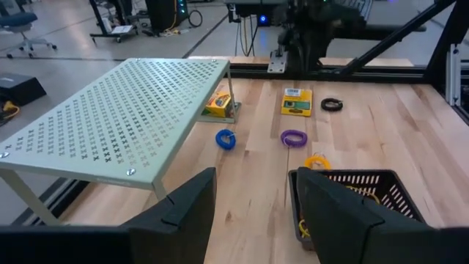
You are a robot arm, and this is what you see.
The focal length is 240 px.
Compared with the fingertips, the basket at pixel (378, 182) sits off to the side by 20 cm right.
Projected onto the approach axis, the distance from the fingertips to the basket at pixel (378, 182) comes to 21 cm.
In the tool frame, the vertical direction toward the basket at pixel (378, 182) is down.
